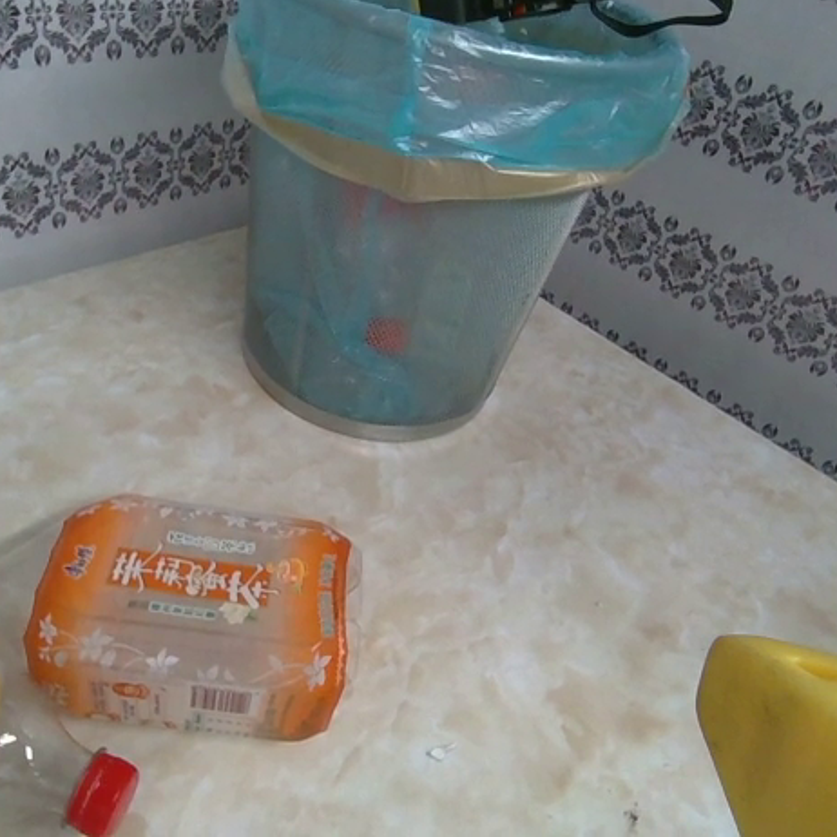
Input: The orange-label bottle at (191, 618) — how wide is it in reality?
Output: About 13.9 cm.
Input: What's the length of the vector from the red cap at (102, 799) to the orange-label bottle at (191, 618)?
Output: About 7.7 cm.
Input: What is the depth value of the orange-label bottle at (191, 618)?
Output: About 31.3 cm.
